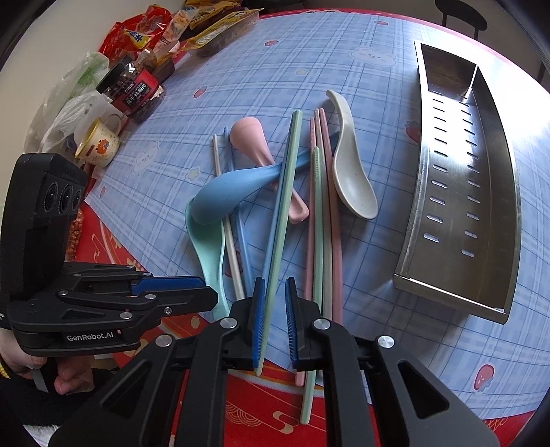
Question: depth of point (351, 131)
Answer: about 15.5 cm

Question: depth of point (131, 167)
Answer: about 29.2 cm

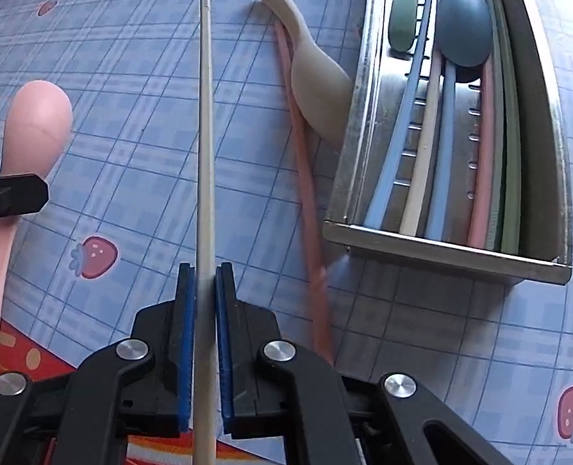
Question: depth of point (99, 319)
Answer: about 17.9 cm

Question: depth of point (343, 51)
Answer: about 21.1 cm

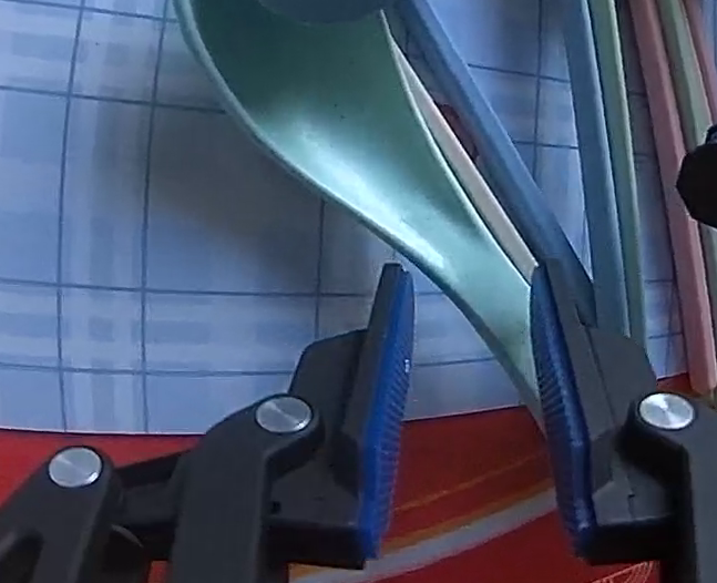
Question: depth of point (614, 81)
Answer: about 13.8 cm

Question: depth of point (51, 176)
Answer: about 11.5 cm

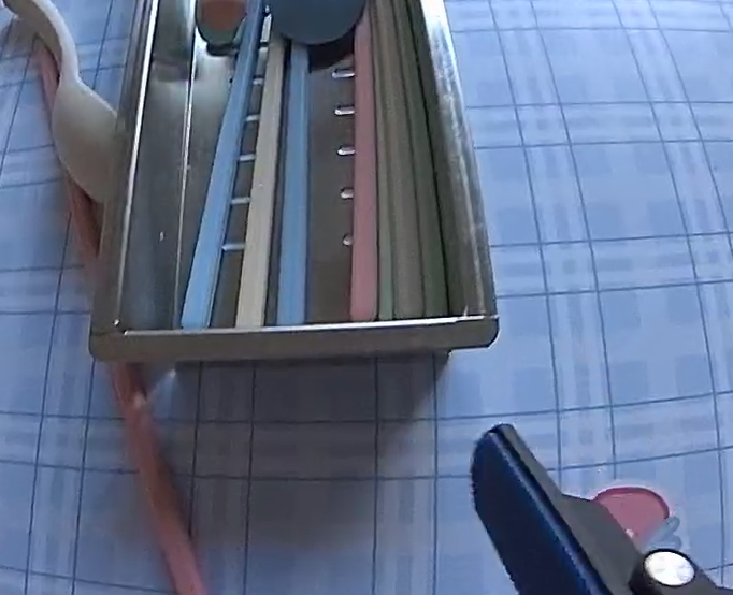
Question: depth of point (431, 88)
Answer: about 18.2 cm

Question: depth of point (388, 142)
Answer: about 20.2 cm

